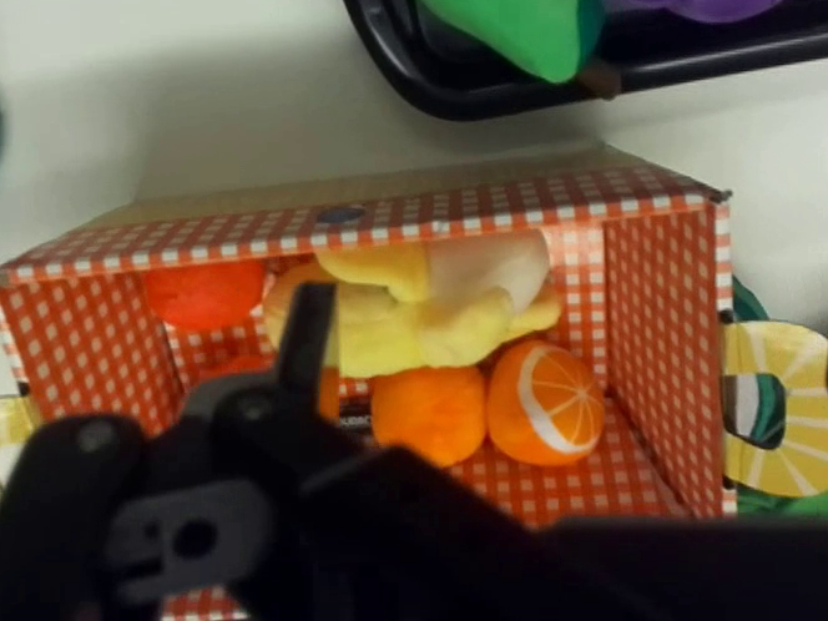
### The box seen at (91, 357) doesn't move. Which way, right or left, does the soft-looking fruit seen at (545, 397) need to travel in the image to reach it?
left

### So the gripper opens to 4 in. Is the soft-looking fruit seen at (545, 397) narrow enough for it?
yes

